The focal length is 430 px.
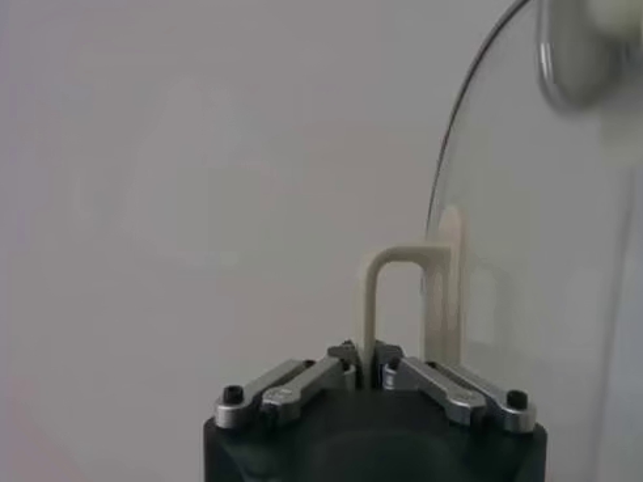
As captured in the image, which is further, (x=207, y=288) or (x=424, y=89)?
(x=207, y=288)

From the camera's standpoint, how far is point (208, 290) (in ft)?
2.061

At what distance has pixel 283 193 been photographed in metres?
0.601

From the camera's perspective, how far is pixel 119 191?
2.104 feet

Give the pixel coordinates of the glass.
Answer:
(606, 262)

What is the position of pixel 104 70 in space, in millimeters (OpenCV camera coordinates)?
(-308, -242, 627)

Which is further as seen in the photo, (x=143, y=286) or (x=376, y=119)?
(x=143, y=286)

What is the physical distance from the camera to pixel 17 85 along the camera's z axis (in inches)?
25.75

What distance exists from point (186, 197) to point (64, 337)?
0.943 feet

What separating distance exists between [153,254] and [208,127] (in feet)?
0.653

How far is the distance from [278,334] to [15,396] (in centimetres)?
43.8

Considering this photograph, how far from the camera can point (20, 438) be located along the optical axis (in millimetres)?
696

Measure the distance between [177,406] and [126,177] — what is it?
344 millimetres

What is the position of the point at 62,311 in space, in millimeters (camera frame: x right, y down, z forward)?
(-389, 105, 666)

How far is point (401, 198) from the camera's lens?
0.573m

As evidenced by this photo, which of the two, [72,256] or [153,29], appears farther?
[72,256]

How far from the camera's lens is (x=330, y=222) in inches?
23.30

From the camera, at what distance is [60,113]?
0.647 meters
